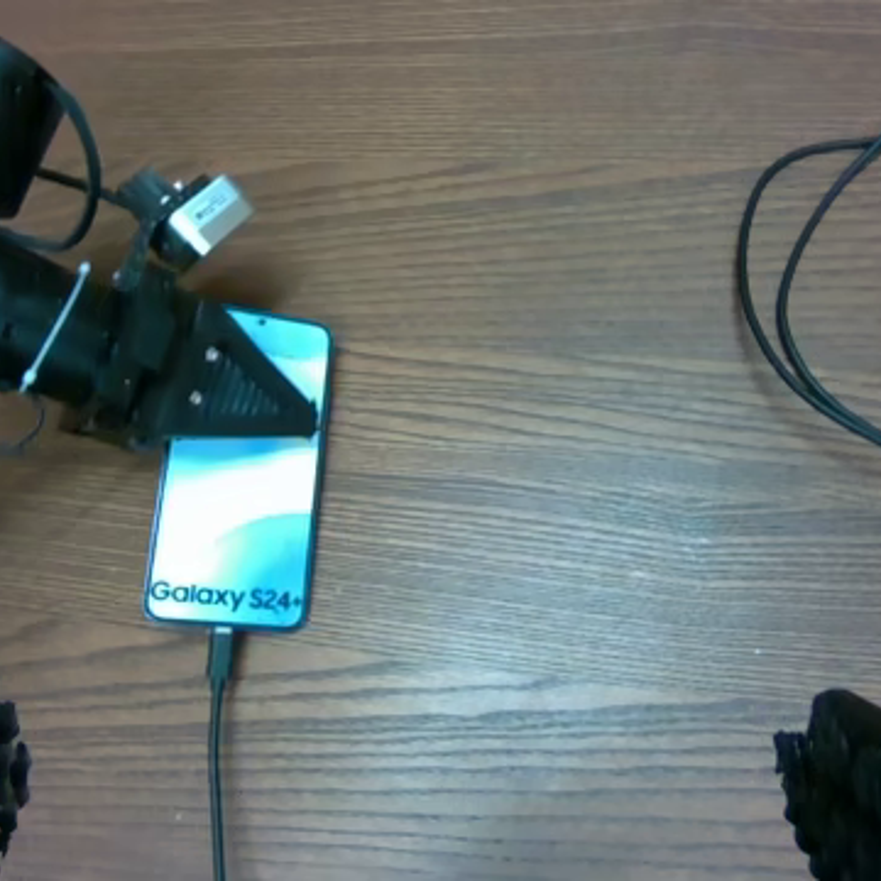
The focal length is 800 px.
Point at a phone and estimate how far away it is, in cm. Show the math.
Position in the image: (228, 566)
Endpoints: (165, 460), (318, 479)
Apparent span = √((318 - 165)² + (479 - 460)²) = 154 px
Physical span ≈ 7.6 cm
Distance from the camera = focal length × physical span / apparent span = 800 × 7.6 / 154 = 39.5 cm
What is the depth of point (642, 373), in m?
0.405
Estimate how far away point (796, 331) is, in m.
0.400
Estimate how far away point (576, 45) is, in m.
0.480
